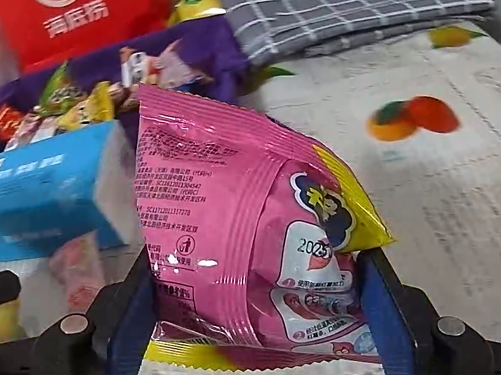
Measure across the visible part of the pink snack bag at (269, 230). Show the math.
Physical span ≈ 7.2 cm
Endpoints: (141, 224), (389, 236)
Span in pixels = sqrt((389 - 141)^2 + (236 - 224)^2) = 248 px
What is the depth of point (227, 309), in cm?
9.0
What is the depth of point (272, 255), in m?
0.09
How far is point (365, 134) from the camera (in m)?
0.30
